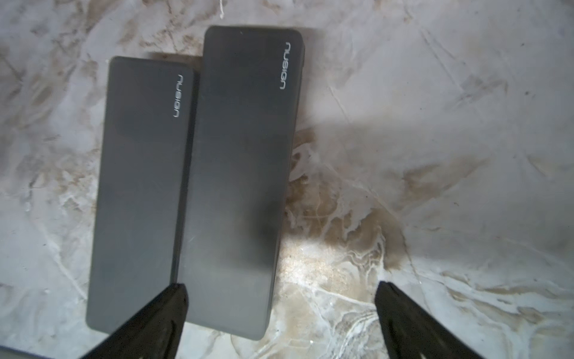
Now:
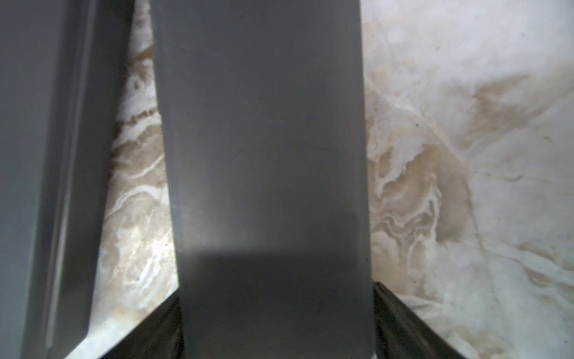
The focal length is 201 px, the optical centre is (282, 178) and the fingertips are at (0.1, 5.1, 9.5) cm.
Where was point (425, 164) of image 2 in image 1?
[373, 220]
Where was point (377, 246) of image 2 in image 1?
[345, 271]
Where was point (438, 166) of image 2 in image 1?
[382, 221]
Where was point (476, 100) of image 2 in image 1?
[404, 181]
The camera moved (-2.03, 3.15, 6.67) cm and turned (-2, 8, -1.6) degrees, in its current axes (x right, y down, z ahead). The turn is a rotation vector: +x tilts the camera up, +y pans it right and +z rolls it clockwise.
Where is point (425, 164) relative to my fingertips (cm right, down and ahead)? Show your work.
Same point in image 1: (373, 220)
Lens distortion: small
With the camera's turn undone = (373, 220) rotated by (2, -8, 1.6) degrees = (340, 213)
Shift in x = 340 - 425 = -85 px
Pixels from centre = 340 - 282 = 58 px
Depth = (focal length * move right - pixels from centre * move ahead) / shift = (201 * (-2.03) - 58 * 6.67) / (-85) = (-408.03 - 386.86) / (-85) = -794.89 / (-85) = 9.4 cm
Right of the camera = (x - centre x) * depth / focal length = (425 - 282) * 9.4 / 201 = 6.7 cm
Down from the camera = (y - centre y) * depth / focal length = (164 - 178) * 9.4 / 201 = -0.7 cm
From the fingertips = (right, down, depth) - fingertips = (6.7, -0.7, 9.4) - (0.1, 5.1, 9.5) = (6.6, -5.8, -0.1) cm
Between the fingers? no
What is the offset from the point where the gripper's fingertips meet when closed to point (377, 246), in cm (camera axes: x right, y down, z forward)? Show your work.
Same point in image 1: (345, 271)
Lens distortion: small
With the camera's turn undone = (345, 271) rotated by (2, -8, 1.6) degrees = (312, 261)
Shift in x = 312 - 377 = -65 px
Pixels from centre = 312 - 282 = 30 px
Depth = (focal length * move right - pixels from centre * move ahead) / shift = (201 * (-2.03) - 30 * 6.67) / (-65) = (-408.03 - 200.1) / (-65) = -608.13 / (-65) = 9.4 cm
Right of the camera ≈ 4.4 cm
Down from the camera ≈ 3.0 cm
From the fingertips = (right, down, depth) - fingertips = (4.4, 3.0, 9.4) - (0.1, 5.1, 9.5) = (4.3, -2.1, -0.1) cm
Between the fingers? no
